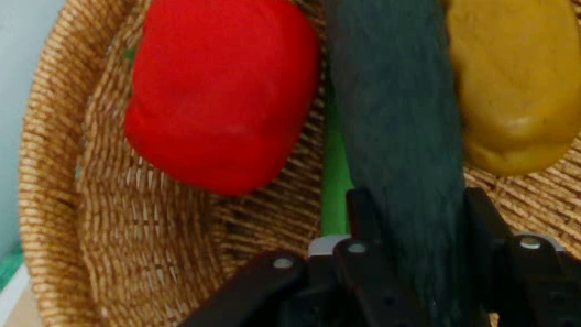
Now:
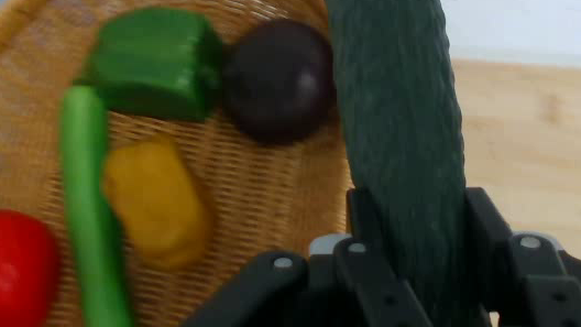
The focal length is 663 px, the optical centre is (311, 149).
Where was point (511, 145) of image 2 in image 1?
out of view
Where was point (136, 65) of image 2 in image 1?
out of view
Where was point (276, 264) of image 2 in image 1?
on the gripper
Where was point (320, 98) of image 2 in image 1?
out of view
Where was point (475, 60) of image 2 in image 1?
out of view
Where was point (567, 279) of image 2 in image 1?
on the gripper
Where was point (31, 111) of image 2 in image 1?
out of view
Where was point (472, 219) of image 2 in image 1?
on the gripper
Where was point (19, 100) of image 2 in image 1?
out of view
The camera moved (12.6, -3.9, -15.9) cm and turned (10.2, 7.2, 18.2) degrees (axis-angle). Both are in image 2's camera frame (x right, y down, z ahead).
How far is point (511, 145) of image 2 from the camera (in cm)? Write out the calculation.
Same point in image 1: out of view, so can't triangulate
Depth by eye ≈ 45.2 cm
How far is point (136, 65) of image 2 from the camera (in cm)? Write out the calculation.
Same point in image 1: out of view, so can't triangulate
Depth by eye ≈ 42.6 cm
